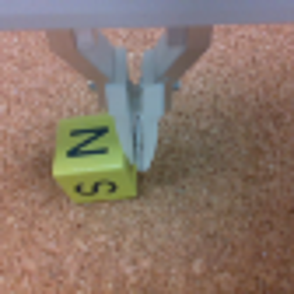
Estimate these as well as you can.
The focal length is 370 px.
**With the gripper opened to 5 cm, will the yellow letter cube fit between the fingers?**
yes

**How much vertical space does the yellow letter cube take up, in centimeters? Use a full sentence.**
The yellow letter cube stands 3.7 cm high.

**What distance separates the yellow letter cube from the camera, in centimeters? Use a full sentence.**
The range from the camera to the yellow letter cube is 17.3 cm.

